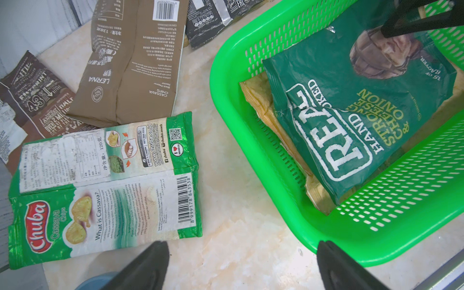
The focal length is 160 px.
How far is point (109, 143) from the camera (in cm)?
25.0
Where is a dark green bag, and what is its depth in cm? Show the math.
Location: (360, 87)
Endpoints: (320, 31), (401, 145)
Span in pixels = √((401 − 320)² + (145 − 31)²) = 140 px
Real span ≈ 17.3 cm
Distance from the camera = focal length × real span / span in pixels = 160 × 17.3 / 140 = 19.8 cm
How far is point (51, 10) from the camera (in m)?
0.31
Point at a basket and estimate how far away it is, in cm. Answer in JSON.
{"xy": [413, 198], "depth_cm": 16.4}
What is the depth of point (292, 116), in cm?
20.1
